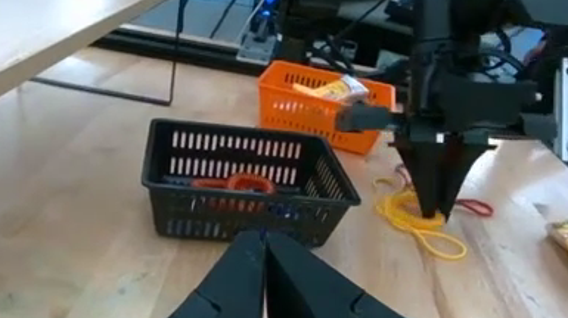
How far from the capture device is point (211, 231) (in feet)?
1.130

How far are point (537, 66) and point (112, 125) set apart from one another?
58.9 centimetres

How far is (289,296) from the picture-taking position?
0.081 metres

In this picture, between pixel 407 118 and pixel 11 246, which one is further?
pixel 407 118

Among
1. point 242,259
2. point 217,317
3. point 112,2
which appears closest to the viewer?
point 217,317

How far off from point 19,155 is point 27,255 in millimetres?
142

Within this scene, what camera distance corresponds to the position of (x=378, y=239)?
40.7 cm

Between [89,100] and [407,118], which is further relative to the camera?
[89,100]

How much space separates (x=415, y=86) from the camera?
423 millimetres

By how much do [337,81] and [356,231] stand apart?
232mm

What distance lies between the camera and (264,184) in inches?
15.99

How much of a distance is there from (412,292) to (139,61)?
0.517 metres

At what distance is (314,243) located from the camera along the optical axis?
0.368 meters

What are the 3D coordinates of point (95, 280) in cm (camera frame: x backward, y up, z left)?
(-29.4, -7.9, 12.2)

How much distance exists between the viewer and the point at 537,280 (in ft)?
1.322

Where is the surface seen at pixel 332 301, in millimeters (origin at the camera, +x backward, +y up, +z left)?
(-73, -21, -7)

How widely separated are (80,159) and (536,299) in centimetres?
38.9

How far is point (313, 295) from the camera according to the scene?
2.97 inches

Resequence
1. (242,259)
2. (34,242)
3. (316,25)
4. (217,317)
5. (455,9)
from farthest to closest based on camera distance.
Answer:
1. (316,25)
2. (455,9)
3. (34,242)
4. (242,259)
5. (217,317)

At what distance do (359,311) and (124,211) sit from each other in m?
0.328

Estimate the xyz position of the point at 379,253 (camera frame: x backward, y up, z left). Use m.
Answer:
(-0.390, -0.075, -0.074)

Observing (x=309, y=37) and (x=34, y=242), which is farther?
(x=309, y=37)

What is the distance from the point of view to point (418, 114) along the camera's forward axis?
42.0 centimetres
